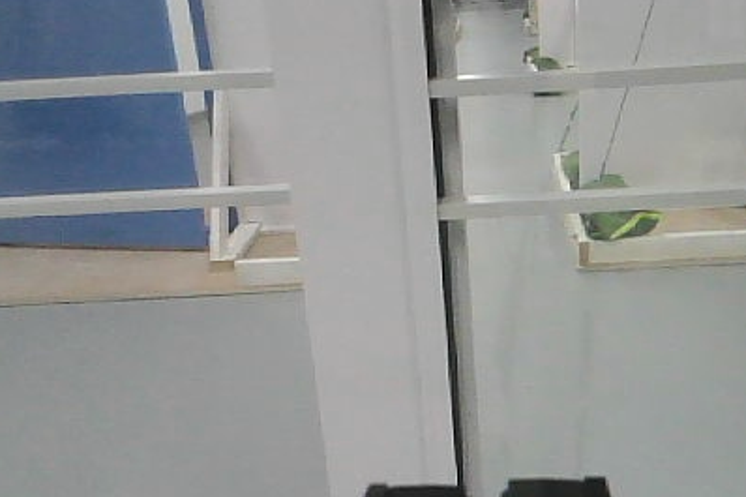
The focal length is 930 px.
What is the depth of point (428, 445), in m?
0.562
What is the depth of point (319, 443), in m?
0.586
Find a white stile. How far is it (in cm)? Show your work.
Position in the image: (364, 220)
Edge pixels: (295, 215), (434, 205)
Size in the image = sqrt((434 - 295)**2 + (215 - 205)**2) = 139 px
Actual size ~ 7.7 cm
Distance = focal length * actual size / size in the image = 930 * 7.7 / 139 = 51.5 cm
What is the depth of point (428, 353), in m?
0.538
